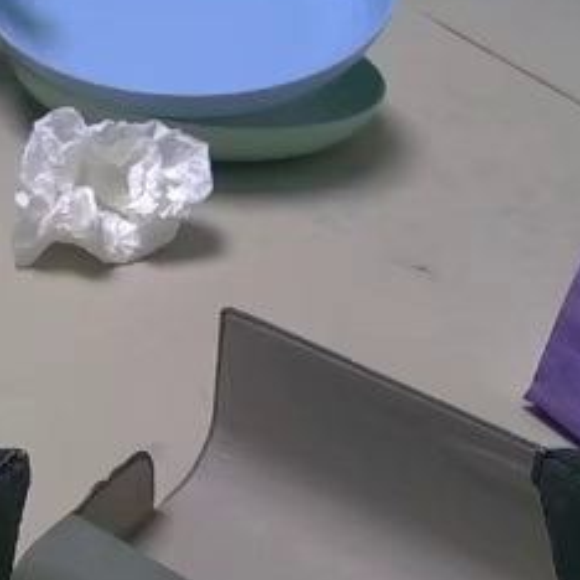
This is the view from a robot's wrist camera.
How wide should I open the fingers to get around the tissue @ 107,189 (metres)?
About 0.070 m.
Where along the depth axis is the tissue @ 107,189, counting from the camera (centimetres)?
About 37.1 cm.
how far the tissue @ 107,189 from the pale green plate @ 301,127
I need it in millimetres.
About 111 mm.
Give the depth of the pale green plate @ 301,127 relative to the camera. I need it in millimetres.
About 435 mm.
